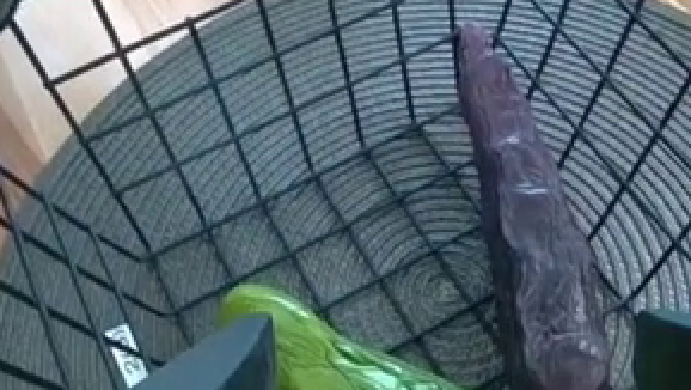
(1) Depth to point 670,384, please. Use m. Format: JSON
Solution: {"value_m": 0.092}
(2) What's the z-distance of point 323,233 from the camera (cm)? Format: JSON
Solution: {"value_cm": 32.6}
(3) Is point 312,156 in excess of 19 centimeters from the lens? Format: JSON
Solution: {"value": true}
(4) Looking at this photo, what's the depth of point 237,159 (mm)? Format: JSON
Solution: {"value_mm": 349}
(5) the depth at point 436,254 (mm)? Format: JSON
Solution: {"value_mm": 316}
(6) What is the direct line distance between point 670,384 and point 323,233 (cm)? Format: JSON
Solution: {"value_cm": 23.9}
